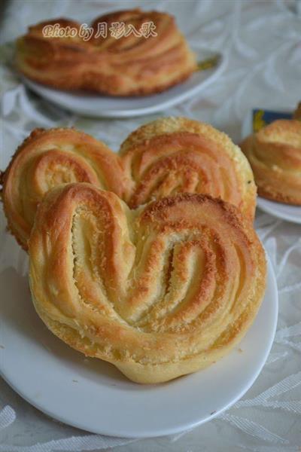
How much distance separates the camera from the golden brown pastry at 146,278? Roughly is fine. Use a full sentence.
Relative to the camera, the golden brown pastry at 146,278 sits at a depth of 45 centimetres.

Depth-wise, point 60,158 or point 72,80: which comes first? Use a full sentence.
When point 60,158 and point 72,80 are compared by distance to the camera, the closer is point 60,158.

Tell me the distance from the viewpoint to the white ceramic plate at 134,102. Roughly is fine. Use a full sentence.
The distance between the lens and the white ceramic plate at 134,102 is 64 centimetres.

